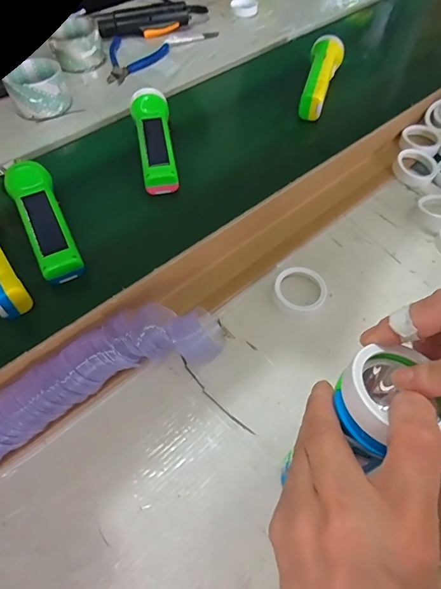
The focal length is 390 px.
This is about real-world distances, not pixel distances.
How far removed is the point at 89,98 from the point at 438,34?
1.22 meters

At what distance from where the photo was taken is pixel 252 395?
13.96 inches

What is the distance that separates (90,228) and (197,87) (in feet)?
1.07

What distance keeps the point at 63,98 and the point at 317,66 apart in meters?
0.39

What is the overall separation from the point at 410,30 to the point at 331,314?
1.05m

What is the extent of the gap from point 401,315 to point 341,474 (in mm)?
81

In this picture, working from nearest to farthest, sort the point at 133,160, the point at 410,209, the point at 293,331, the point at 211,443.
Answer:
the point at 211,443
the point at 293,331
the point at 410,209
the point at 133,160

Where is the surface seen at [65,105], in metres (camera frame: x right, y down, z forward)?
(-0.235, -0.286, 0.599)

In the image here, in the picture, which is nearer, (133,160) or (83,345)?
(83,345)

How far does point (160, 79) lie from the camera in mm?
652

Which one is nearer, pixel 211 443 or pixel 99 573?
pixel 99 573

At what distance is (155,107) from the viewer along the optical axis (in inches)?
21.50

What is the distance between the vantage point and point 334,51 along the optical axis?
24.65 inches

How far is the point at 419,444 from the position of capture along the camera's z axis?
15.6 cm

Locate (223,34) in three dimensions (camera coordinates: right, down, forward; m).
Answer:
(0.007, -0.492, 0.748)

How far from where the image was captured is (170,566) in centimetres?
28.5

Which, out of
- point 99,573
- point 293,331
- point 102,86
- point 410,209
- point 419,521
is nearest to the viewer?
point 419,521

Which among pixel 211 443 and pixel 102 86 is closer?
pixel 211 443

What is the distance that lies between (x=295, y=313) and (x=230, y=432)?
135 millimetres

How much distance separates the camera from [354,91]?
3.966 feet

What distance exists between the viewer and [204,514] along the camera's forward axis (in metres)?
0.30

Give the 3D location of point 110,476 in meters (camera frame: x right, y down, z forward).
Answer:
(-0.088, 0.146, 0.317)

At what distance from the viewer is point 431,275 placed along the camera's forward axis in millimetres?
433
